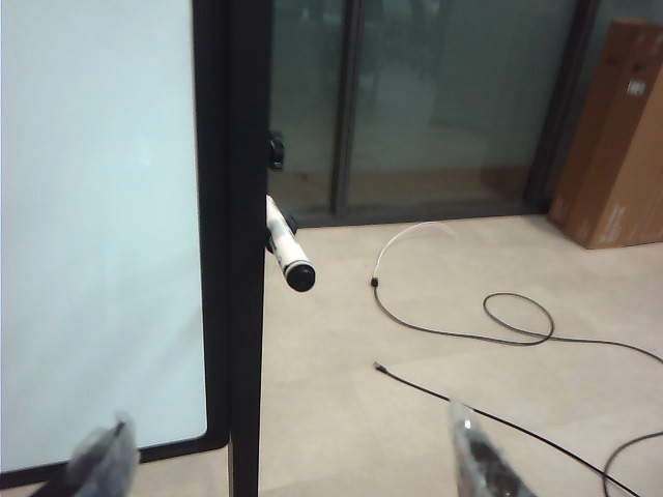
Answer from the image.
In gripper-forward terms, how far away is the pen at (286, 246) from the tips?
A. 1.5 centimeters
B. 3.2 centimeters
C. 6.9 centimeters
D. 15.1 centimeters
D
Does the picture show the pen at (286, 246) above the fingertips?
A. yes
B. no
A
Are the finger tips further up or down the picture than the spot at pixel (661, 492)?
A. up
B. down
A
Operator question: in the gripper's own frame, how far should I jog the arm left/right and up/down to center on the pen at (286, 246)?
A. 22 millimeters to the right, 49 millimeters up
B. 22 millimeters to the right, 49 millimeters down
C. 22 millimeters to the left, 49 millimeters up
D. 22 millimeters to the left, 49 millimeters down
D
